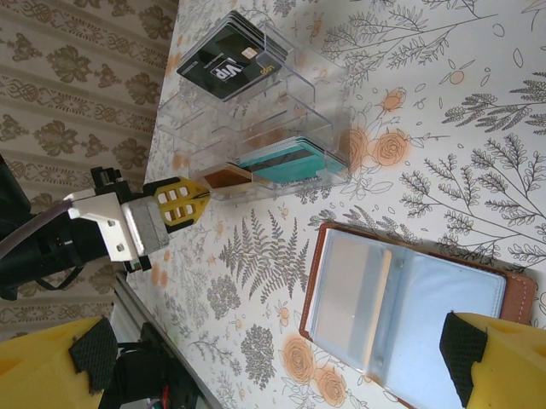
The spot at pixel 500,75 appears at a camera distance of 20.5 cm.
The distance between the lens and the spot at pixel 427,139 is 23.6 cm.
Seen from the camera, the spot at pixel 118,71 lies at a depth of 67.3 cm.
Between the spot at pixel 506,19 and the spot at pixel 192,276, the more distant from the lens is the spot at pixel 192,276.
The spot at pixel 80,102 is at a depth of 64.4 cm.
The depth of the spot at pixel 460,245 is 21.1 cm.
